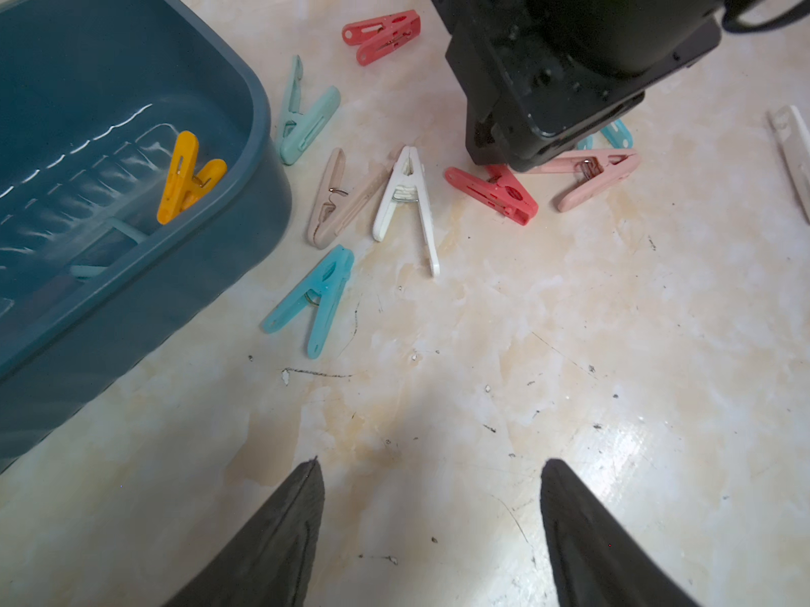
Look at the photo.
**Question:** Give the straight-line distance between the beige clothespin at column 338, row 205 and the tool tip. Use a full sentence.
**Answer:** The distance separating the beige clothespin at column 338, row 205 from the fingertips is 6.1 in.

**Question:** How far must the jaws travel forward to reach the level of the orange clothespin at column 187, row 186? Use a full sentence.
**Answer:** Along the tool axis, the orange clothespin at column 187, row 186 sits beyond the tool tip by 5.2 in.

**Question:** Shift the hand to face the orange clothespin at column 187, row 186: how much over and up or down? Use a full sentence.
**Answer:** Centering the claw on the orange clothespin at column 187, row 186 means moving it 5.2 in left and 2.1 in up.

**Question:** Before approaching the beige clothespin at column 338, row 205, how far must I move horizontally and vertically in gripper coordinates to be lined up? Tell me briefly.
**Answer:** It's 2.0 in left and 1.6 in up.

